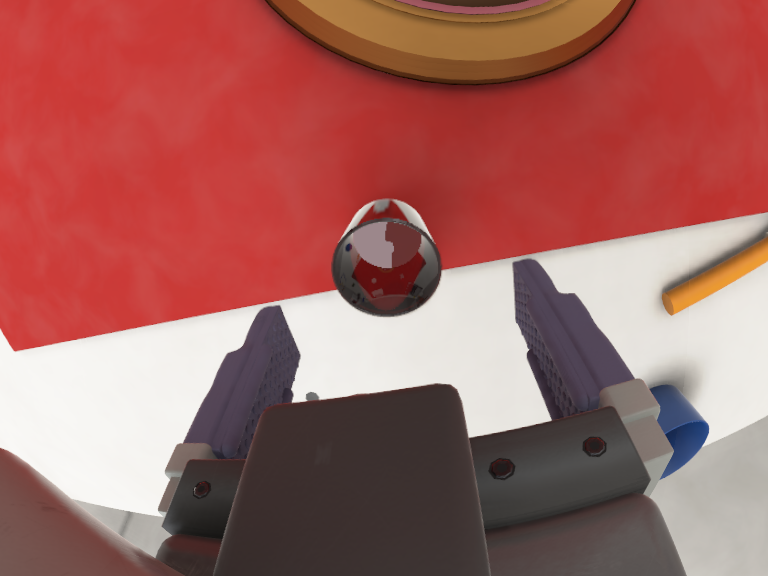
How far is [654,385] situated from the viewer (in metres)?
0.31

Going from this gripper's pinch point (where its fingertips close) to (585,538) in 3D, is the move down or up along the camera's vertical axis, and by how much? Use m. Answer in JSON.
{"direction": "down", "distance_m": 0.028}

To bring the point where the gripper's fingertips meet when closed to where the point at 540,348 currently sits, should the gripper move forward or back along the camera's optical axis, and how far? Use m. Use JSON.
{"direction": "back", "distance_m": 0.035}

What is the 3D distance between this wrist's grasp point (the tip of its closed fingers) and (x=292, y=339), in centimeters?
4.8

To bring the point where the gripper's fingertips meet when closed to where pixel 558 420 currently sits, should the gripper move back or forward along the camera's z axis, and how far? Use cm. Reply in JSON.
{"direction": "back", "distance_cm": 9.1}

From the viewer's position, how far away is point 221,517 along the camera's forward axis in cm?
6.2

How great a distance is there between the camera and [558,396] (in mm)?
107

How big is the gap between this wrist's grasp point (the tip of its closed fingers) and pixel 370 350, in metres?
0.14

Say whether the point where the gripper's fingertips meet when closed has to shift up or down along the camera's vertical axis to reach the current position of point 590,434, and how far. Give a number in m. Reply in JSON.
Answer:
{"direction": "down", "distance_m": 0.017}

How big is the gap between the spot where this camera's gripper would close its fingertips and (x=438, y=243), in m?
0.09

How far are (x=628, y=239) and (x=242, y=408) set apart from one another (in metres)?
0.27

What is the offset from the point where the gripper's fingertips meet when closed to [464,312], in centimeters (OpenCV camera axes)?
(5.1, 0.8, 11.5)

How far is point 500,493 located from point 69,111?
31.8cm

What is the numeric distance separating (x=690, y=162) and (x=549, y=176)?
11.6 centimetres

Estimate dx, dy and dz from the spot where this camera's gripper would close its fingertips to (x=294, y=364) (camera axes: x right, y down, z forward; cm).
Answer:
(-4.4, 2.2, 0.2)

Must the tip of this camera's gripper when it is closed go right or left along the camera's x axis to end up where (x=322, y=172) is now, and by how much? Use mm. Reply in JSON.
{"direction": "left", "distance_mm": 42}

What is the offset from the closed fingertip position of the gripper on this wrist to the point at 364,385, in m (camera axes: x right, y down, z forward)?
(-0.022, 0.069, 0.151)

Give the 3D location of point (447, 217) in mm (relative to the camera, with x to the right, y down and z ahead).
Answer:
(38, -43, 231)

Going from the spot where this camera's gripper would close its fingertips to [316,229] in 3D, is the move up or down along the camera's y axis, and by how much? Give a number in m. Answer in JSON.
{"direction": "up", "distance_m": 0.046}

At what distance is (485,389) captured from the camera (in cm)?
31.0
